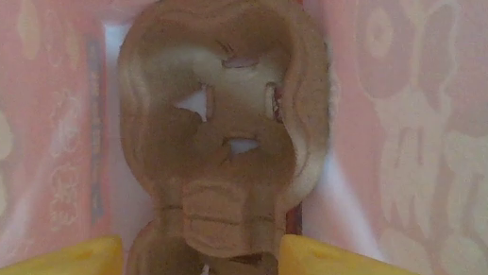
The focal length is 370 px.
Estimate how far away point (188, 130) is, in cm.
21.1
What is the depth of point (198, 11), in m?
0.172
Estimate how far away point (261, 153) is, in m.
0.193
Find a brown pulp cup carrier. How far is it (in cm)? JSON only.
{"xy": [222, 127], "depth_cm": 20.6}
